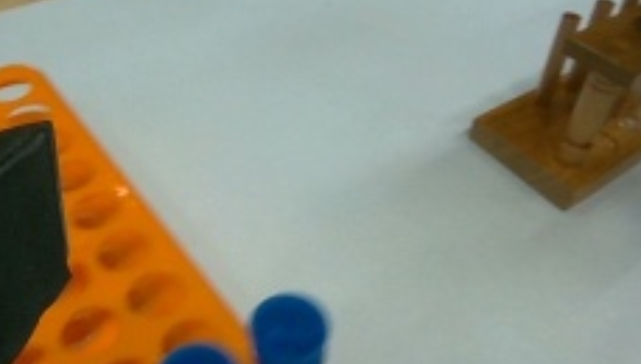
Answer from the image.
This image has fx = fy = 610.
Which is further off, the surface at column 331, row 99 or the surface at column 485, row 222? Tell me briefly.
Answer: Looks like the surface at column 331, row 99.
Does the surface at column 34, row 138 sit beyond the 6 centimetres mark from the camera? True or false?
Answer: True.
Work out whether the surface at column 611, row 21 or the surface at column 205, row 351 is the more distant one. Tell me briefly.
Answer: Farther: the surface at column 611, row 21
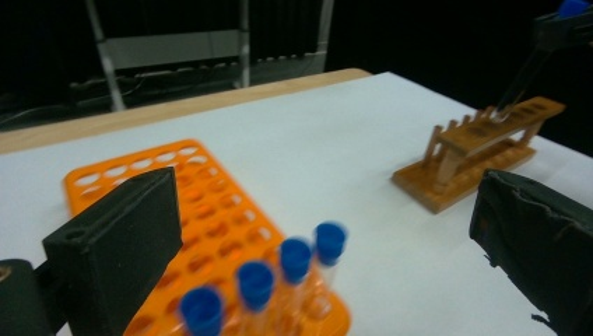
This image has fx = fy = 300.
Which is further off, the surface at column 302, row 41 or the surface at column 44, row 150? Tell me briefly.
Answer: Looks like the surface at column 302, row 41.
Does the surface at column 209, row 49 sit beyond the 86 centimetres mark from the camera? True or false?
Answer: True.
Work out whether the surface at column 267, row 25 or the surface at column 119, row 52 is the more distant one. Tell me briefly.
Answer: Farther: the surface at column 267, row 25
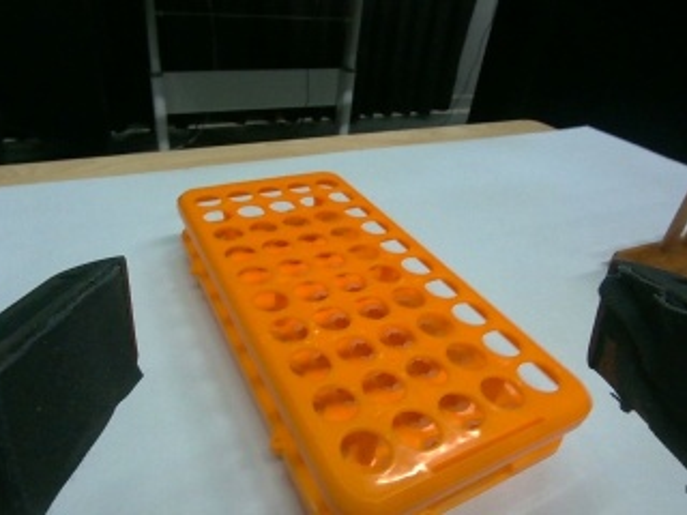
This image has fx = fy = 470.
Which is further off, the surface at column 617, row 106 or the surface at column 308, row 80? Tell me briefly.
Answer: Looks like the surface at column 308, row 80.
Does the surface at column 492, row 177 sit beyond the 100 centimetres mark from the camera? True or false?
Answer: False.
Work out whether the surface at column 486, row 408 or the surface at column 192, row 277 is the more distant one. Tell me briefly.
Answer: Farther: the surface at column 192, row 277
